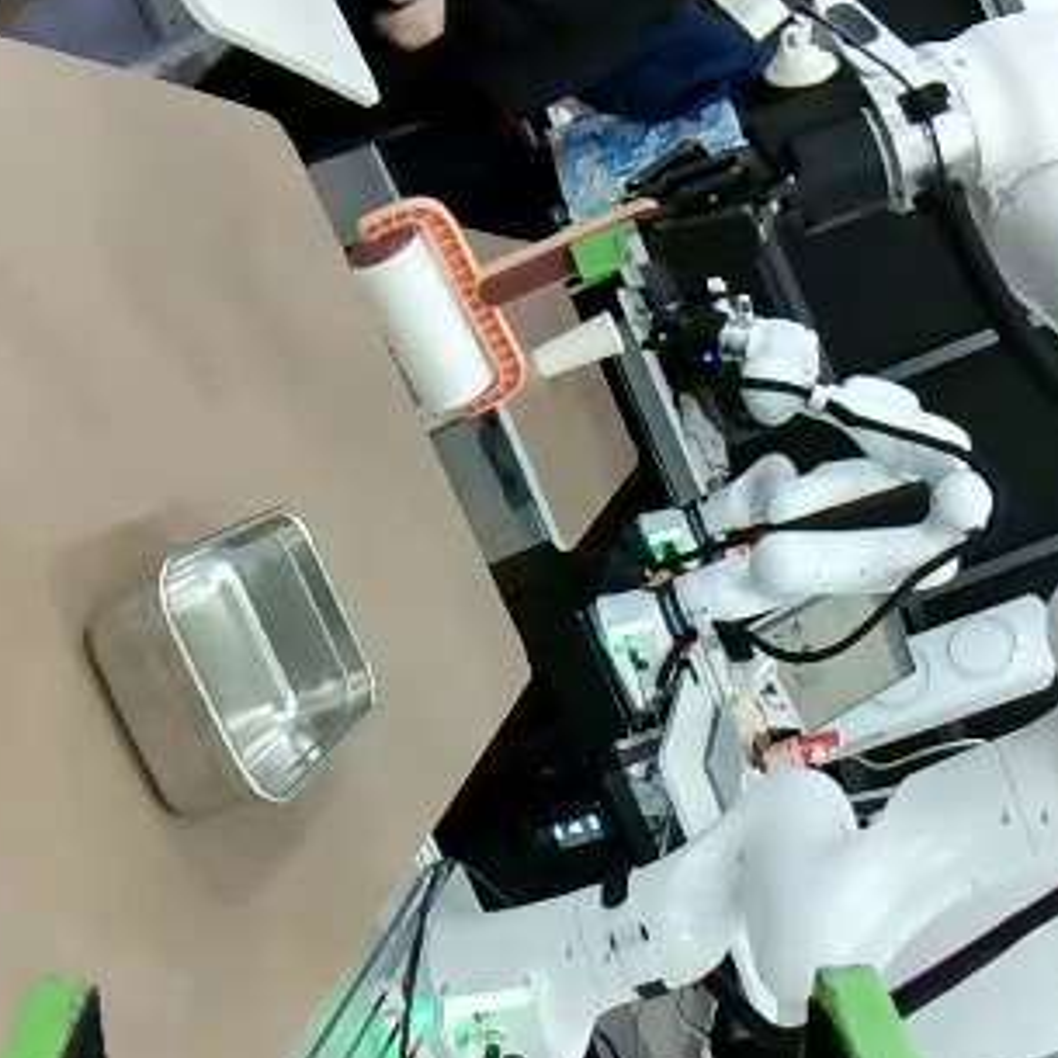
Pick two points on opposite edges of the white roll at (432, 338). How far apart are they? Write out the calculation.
True size ≈ 9.8 cm
Edges: (390, 248), (463, 405)
Size in pixels = sqrt((463 - 390)^2 + (405 - 248)^2) = 173 px
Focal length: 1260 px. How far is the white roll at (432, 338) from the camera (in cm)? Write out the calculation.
Distance from the camera = focal length * true size / size in pixels = 1260 * 9.8 / 173 = 71.4 cm
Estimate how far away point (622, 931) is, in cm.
104.7
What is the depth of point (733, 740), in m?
2.717
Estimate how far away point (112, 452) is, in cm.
65.6
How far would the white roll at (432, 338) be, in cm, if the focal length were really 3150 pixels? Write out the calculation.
Distance from the camera = focal length * true size / size in pixels = 3150 * 9.8 / 173 = 178.4 cm
